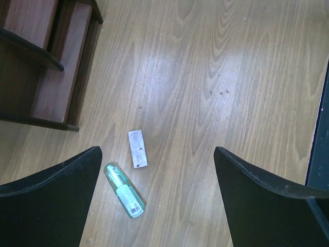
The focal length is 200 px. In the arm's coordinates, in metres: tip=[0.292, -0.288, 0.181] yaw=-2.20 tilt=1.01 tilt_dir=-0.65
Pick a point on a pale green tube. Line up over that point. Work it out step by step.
Pale green tube: at (124, 191)
Spot straight below the gripper: (158, 152)
Gap right in the picture ~ -0.049 m
Gap up in the picture ~ -0.054 m
Picture right, in the arm's axes = (cos(yaw), sin(yaw)) = (cos(-2.20), sin(-2.20)) = (-0.589, -0.808)
Picture up, in the arm's axes = (-sin(yaw), cos(yaw)) = (0.808, -0.589)
Move = gap right * picture right + gap up * picture up = -0.049 * (-0.589, -0.808) + (-0.054) * (0.808, -0.589) = (-0.015, 0.071) m
Goal = tip + move = (0.292, -0.288) + (-0.015, 0.071) = (0.277, -0.217) m
Length of the move = sqrt((-0.015)**2 + 0.071**2) = 0.073 m
Lined up before moving (within 0.02 m)? 0.073 >= 0.02, so no
